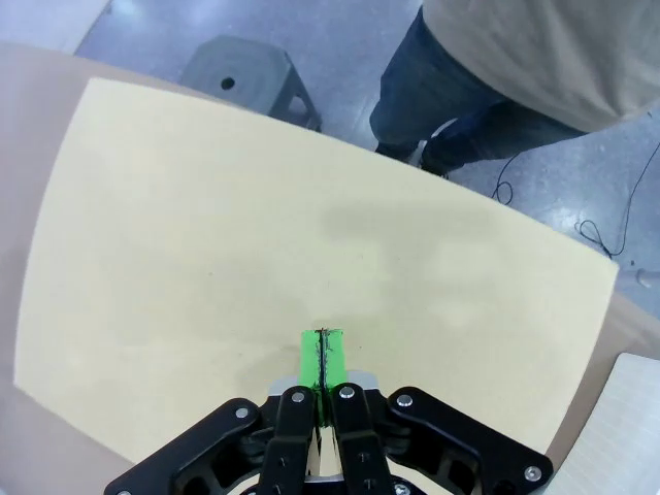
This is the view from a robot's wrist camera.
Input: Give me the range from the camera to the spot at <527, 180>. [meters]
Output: Estimated at 1.150 m.
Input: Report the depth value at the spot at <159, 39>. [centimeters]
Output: Estimated at 125.9 cm.
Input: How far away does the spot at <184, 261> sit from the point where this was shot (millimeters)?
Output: It's roughly 175 mm from the lens.
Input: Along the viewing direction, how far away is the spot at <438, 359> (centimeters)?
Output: 17.0 cm, roughly.
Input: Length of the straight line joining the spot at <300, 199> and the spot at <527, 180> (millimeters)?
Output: 1219 mm
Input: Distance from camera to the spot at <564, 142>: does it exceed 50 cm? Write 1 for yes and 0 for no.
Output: 1
